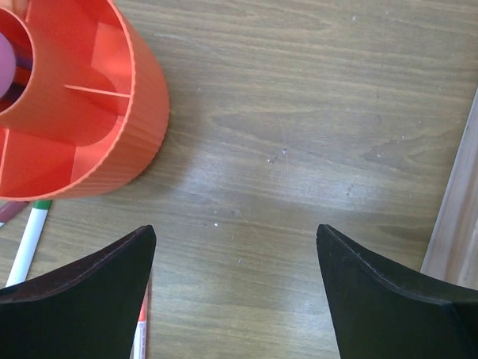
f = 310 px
(1) What lateral offset separates the orange organiser near 80,106 from the gripper's fingertips (m)?
Solution: 0.103 m to the left
(2) Do we move right or left to line up with the orange highlighter near 139,354?
Solution: left
(3) If the hand keeps moving straight where it points, how far until the fingertips are level with the orange organiser near 80,106 (m)?
Solution: approximately 0.094 m
